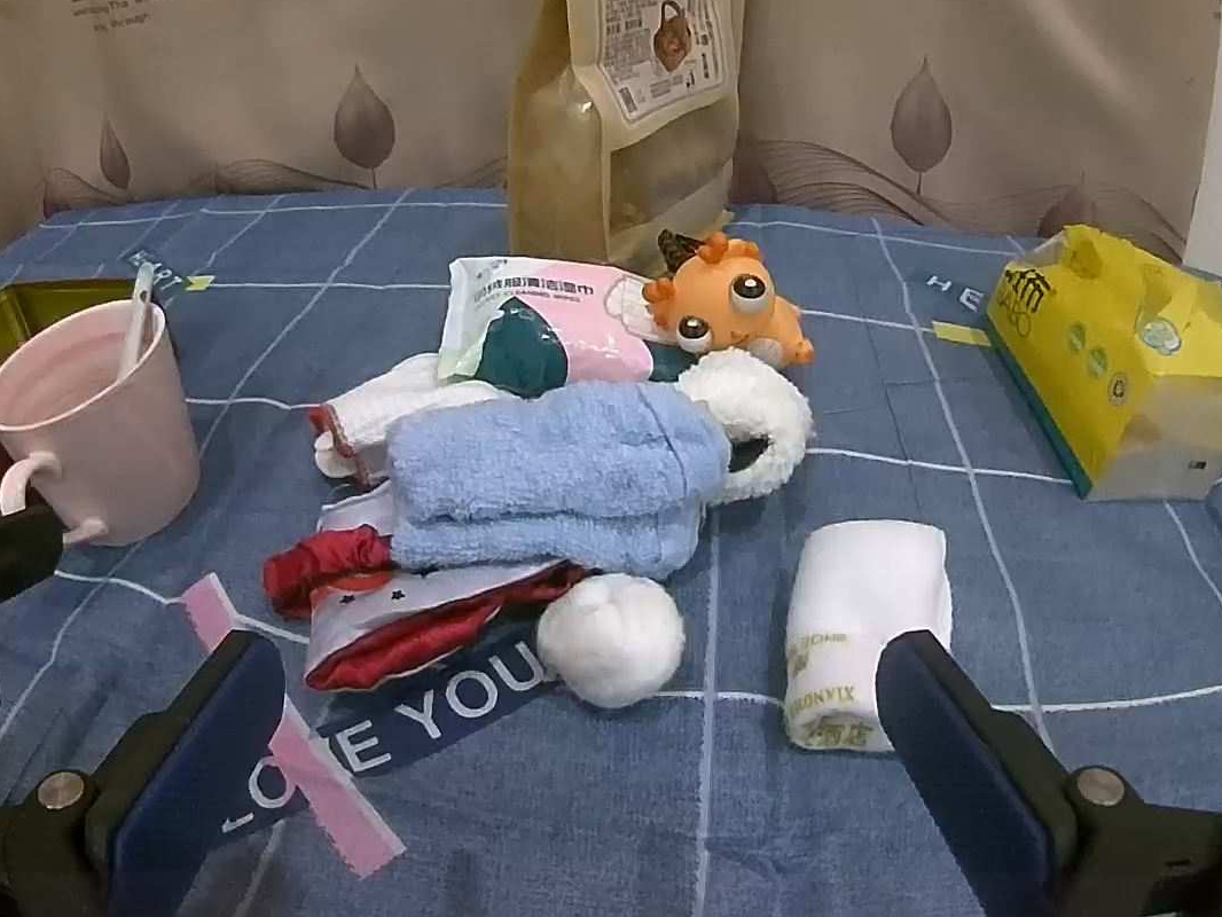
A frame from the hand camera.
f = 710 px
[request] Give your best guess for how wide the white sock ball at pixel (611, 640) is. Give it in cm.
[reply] About 4.2 cm, judging by the image.
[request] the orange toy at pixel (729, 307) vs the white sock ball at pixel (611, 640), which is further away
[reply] The orange toy is the more distant one.
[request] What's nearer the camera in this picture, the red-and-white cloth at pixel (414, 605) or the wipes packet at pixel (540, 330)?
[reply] That would be the red-and-white cloth.
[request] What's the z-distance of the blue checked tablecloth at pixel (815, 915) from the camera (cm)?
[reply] About 15.4 cm from the camera.
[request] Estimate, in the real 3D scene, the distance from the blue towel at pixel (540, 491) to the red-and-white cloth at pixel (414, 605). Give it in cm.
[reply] My estimate is 5.3 cm.
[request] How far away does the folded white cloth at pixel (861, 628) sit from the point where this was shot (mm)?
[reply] The camera is 204 mm from the folded white cloth at pixel (861, 628).
